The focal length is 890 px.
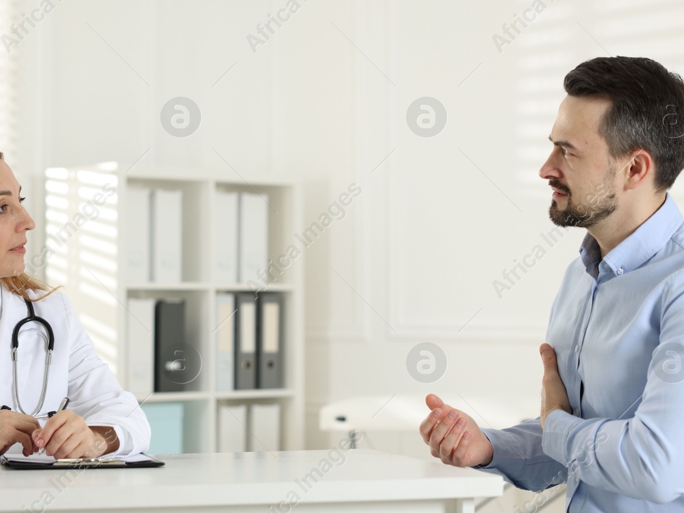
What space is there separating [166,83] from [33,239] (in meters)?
0.98

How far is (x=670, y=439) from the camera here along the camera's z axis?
56.4 inches

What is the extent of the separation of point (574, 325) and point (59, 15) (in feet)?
9.91

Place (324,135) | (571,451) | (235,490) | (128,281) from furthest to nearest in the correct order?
1. (324,135)
2. (128,281)
3. (571,451)
4. (235,490)

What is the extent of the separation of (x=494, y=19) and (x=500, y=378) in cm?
151

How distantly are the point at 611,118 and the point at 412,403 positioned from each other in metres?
1.91

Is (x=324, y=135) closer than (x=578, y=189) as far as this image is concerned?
No

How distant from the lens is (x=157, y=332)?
369 centimetres

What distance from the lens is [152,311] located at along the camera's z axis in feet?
12.1

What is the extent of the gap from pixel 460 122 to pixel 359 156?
0.52 metres

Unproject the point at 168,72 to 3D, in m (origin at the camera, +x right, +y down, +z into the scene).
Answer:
(-0.83, -0.88, 4.20)

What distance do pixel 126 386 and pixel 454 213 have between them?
156 cm

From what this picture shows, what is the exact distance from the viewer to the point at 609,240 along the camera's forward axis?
5.75ft

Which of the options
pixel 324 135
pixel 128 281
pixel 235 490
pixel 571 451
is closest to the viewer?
pixel 235 490

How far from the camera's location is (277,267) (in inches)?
160

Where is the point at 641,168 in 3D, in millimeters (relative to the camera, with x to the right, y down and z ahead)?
(569, -167, 1710)

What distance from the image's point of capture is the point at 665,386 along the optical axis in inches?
57.7

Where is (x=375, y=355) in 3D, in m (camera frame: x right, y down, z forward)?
(0.15, 0.45, 4.07)

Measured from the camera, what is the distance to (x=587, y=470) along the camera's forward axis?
1544 millimetres

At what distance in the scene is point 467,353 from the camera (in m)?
3.77

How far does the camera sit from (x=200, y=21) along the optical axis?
168 inches

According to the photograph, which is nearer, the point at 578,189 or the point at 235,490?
the point at 235,490

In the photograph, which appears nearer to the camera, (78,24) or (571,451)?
(571,451)
